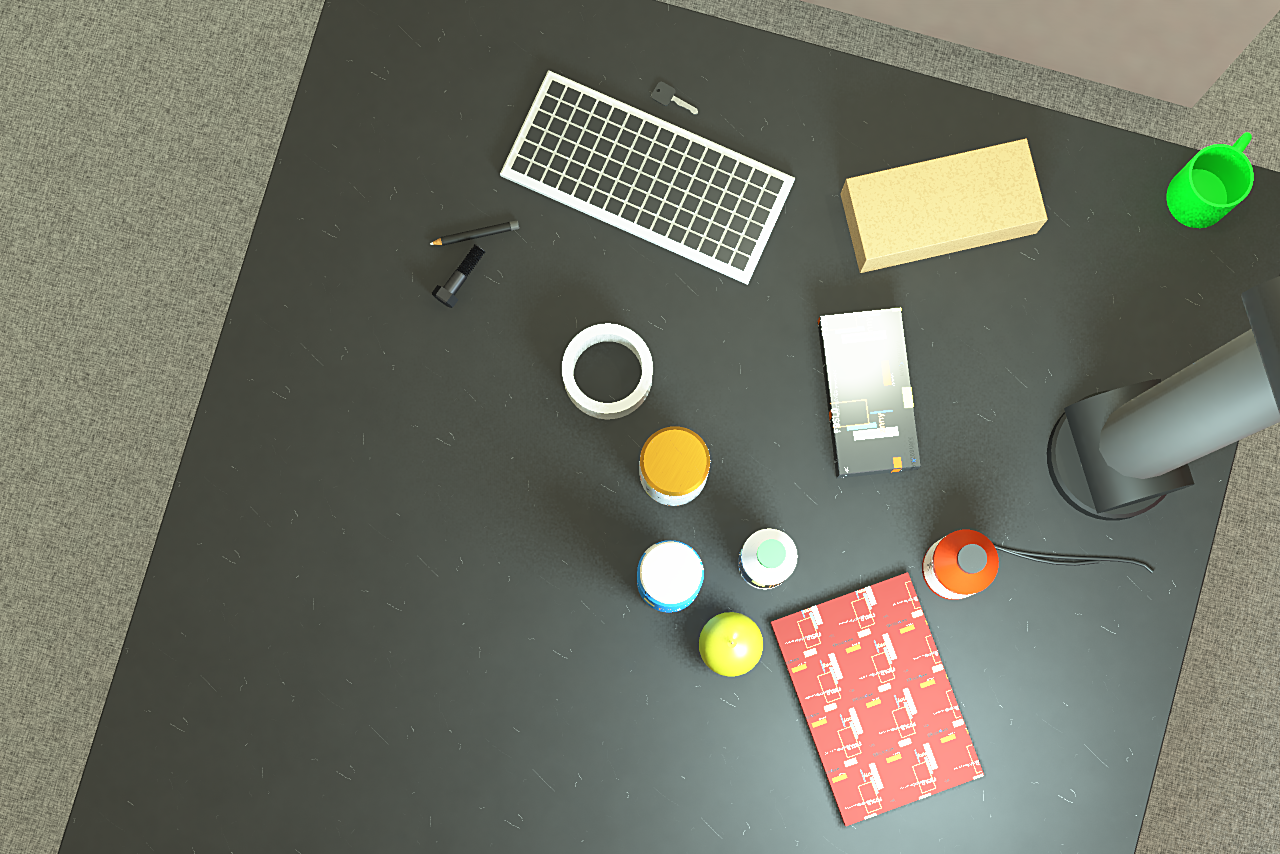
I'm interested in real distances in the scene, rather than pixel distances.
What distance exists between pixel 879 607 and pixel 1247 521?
1.15 m

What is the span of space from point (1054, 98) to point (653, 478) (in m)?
1.39

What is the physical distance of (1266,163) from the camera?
347.4 centimetres

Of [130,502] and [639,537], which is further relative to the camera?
[130,502]

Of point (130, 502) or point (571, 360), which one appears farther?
point (130, 502)

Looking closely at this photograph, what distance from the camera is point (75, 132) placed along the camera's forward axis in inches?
136.81

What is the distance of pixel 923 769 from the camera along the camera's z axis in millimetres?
2435

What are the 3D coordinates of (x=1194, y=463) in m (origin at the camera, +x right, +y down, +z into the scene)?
(0.609, 0.040, 2.495)

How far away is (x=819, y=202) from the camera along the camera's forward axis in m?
2.53

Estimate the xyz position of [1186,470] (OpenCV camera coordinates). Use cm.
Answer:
(56.9, 4.5, 236.6)

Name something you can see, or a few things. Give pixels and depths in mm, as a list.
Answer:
- pen [477, 233]: 2517 mm
- jar [669, 576]: 2337 mm

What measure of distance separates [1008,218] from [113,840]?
1.17 metres

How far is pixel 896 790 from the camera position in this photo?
7.978ft

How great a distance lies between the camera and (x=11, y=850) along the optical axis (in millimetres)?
3332

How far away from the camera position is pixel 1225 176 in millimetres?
2514

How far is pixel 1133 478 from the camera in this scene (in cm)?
234.6

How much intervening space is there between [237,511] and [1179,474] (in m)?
1.01

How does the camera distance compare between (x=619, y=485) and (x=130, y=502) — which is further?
(x=130, y=502)
